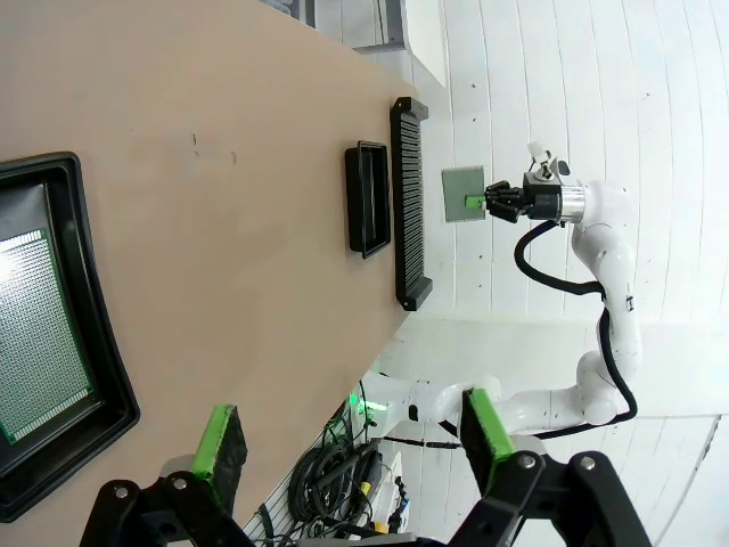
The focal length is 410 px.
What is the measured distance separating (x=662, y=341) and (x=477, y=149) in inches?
54.83

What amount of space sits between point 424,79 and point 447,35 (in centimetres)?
27.2

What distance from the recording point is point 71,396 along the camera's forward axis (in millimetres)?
224

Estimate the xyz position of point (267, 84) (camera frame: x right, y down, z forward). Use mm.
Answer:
(-109, -218, 420)

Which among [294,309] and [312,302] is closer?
[294,309]

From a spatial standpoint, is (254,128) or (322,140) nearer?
(254,128)

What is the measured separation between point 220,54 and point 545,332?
2012 mm

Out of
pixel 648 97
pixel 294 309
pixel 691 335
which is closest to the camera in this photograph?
pixel 294 309

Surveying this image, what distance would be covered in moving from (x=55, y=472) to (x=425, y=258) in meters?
2.027

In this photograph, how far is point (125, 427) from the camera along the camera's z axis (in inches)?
9.49

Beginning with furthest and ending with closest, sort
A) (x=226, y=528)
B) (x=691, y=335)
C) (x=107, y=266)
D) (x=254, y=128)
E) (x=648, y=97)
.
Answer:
1. (x=691, y=335)
2. (x=648, y=97)
3. (x=254, y=128)
4. (x=107, y=266)
5. (x=226, y=528)

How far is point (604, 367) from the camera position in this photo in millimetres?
729

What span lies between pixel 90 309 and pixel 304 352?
1.127 ft

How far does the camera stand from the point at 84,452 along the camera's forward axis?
209 mm

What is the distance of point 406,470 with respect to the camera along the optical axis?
8.111 ft

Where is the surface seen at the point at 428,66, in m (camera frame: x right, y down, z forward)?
(0.212, -0.699, 1.224)

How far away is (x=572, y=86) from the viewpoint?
66.64 inches

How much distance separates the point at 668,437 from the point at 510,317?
1.261 m

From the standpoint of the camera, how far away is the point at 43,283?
20.5 centimetres

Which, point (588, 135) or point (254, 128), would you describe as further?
point (588, 135)

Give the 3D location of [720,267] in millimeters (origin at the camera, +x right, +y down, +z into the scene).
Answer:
(1857, -63, 1570)

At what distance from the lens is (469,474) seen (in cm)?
234.4

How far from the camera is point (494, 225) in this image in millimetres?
1979
